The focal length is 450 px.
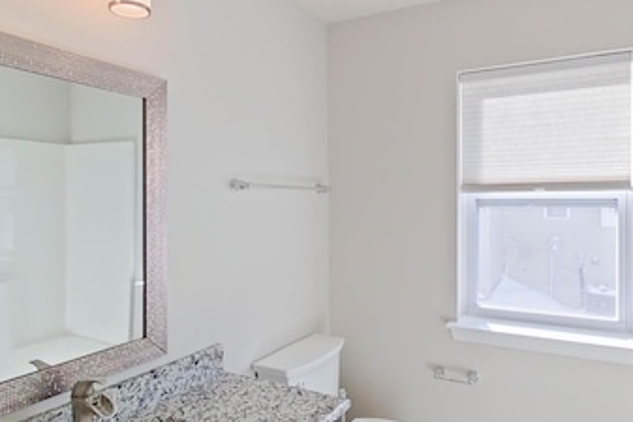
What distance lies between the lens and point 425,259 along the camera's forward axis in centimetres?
221

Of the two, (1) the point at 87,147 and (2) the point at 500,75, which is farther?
(2) the point at 500,75

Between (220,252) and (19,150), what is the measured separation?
756 mm

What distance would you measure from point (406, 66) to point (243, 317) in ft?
4.69

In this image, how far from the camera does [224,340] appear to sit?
186 cm

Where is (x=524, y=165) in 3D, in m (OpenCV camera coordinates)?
(0.98, -0.21, 1.97)

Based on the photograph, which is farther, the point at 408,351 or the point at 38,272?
the point at 408,351

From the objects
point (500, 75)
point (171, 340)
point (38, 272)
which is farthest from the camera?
point (500, 75)

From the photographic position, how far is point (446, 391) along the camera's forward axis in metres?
2.16

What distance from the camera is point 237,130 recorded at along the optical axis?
192cm

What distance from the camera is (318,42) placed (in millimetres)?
2430

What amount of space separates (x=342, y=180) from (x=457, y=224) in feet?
2.20

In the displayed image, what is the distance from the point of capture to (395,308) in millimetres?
2306

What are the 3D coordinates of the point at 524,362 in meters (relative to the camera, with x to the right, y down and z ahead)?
(0.96, 0.69, 1.95)

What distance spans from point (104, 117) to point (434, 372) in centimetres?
178

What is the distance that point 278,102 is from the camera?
215 centimetres

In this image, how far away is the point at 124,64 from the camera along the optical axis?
1.50 m

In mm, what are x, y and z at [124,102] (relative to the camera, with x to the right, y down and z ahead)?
(-569, -338, 1496)

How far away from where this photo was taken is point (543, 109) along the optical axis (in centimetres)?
192

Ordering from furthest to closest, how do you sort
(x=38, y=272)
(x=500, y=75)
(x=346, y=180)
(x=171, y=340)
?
(x=346, y=180) → (x=500, y=75) → (x=171, y=340) → (x=38, y=272)

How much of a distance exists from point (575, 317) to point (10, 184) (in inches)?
82.5

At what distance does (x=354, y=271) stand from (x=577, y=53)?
1500 millimetres
